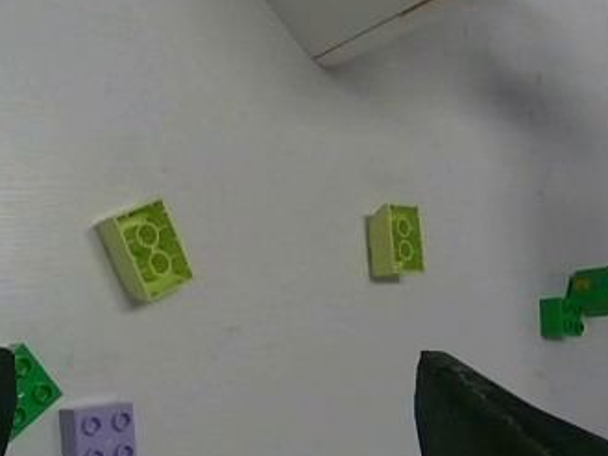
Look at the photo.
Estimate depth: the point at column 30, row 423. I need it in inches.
13.1 inches
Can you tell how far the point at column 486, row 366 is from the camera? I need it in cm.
57.5 centimetres
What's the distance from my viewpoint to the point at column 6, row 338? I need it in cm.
33.4 centimetres
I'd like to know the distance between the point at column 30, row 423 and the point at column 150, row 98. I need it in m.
0.190 metres
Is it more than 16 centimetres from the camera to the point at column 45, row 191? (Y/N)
Y
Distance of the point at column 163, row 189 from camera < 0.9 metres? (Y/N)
Y
